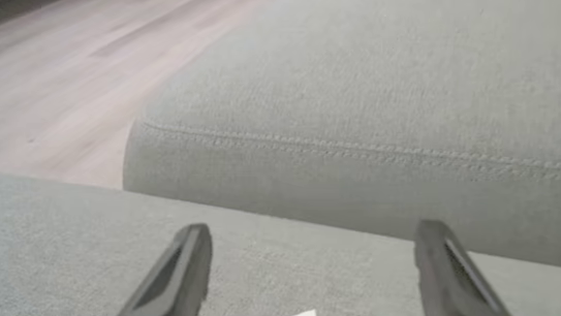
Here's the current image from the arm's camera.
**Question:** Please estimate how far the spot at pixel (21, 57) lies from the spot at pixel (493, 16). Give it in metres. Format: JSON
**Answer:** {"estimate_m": 1.792}

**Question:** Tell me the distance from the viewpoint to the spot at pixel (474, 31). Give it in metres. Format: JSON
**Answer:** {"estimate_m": 0.456}

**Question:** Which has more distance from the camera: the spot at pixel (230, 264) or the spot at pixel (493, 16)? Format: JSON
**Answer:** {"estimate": "spot at pixel (493, 16)"}

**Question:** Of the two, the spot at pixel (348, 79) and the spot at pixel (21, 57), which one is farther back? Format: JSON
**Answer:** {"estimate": "spot at pixel (21, 57)"}

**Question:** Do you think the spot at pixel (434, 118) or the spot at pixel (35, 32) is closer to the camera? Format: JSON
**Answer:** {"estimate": "spot at pixel (434, 118)"}

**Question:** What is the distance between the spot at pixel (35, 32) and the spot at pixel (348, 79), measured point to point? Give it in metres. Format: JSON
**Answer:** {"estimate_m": 2.055}

